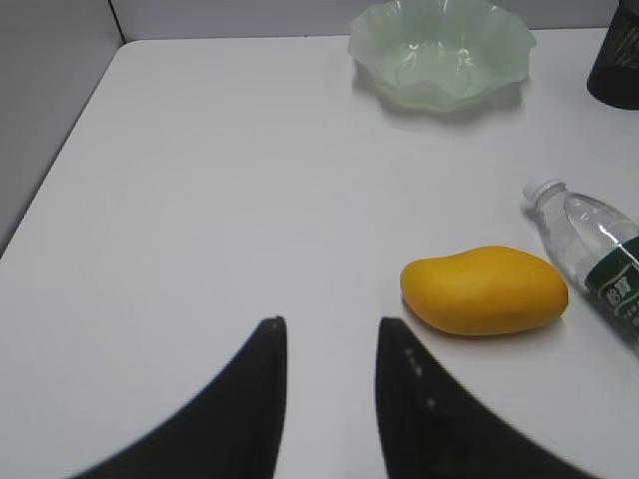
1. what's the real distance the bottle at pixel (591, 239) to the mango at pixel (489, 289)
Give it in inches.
~3.8 in
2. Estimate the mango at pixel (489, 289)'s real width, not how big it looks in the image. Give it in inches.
~2.5 in
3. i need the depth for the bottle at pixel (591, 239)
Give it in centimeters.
~37.4 cm
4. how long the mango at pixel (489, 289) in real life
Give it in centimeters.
~10.9 cm
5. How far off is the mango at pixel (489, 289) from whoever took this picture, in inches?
~13.6 in
